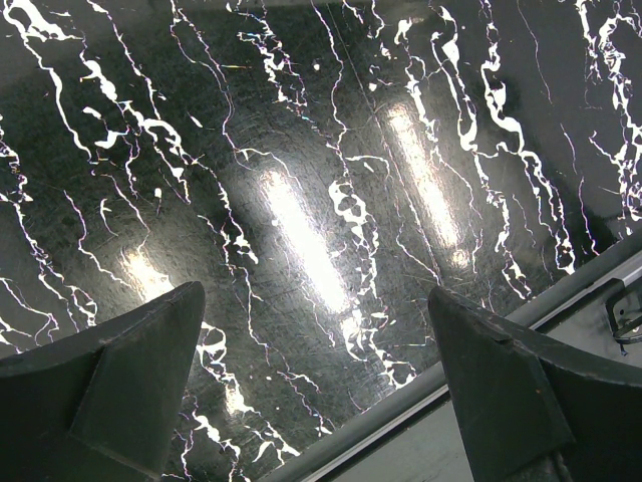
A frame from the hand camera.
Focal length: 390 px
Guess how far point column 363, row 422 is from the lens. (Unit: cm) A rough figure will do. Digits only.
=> 37
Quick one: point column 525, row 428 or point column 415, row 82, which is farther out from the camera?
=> point column 415, row 82
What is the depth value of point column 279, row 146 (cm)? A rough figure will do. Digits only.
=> 31
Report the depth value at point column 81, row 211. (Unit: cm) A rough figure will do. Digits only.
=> 28
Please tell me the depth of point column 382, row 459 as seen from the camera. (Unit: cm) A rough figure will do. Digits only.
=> 38
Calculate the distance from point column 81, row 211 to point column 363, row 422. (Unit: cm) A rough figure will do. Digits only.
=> 30
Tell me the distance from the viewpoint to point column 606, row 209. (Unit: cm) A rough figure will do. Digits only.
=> 41
